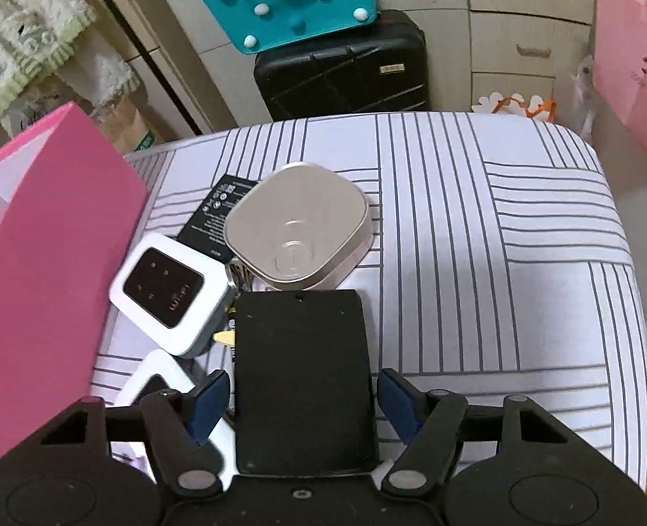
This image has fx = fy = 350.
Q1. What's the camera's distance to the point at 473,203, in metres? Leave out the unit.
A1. 0.197

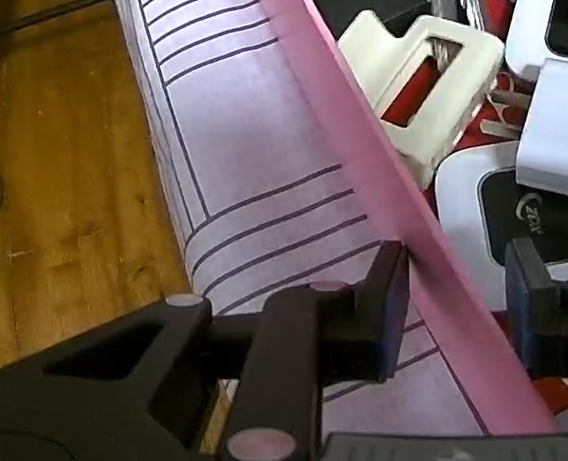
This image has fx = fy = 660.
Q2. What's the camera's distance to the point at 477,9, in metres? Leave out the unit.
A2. 0.216

